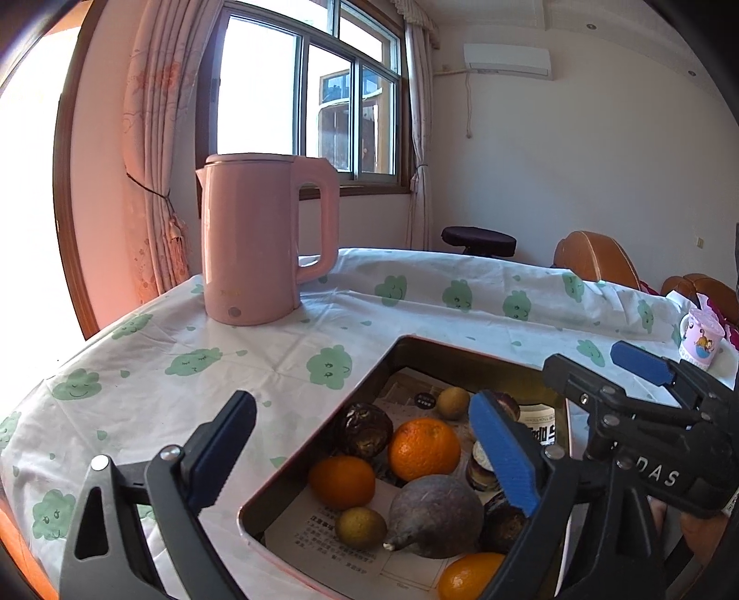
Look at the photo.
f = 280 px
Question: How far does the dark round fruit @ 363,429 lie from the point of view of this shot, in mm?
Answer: It's about 157 millimetres away.

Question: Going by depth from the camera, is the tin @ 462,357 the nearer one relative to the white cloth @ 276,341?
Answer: yes

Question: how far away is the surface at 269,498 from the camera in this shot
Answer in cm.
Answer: 11.5 centimetres from the camera.

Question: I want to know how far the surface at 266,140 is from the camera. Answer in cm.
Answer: Somewhere near 111.3 centimetres.

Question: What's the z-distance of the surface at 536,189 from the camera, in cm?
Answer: Roughly 188.7 centimetres from the viewpoint.

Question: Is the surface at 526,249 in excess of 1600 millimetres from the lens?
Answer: yes

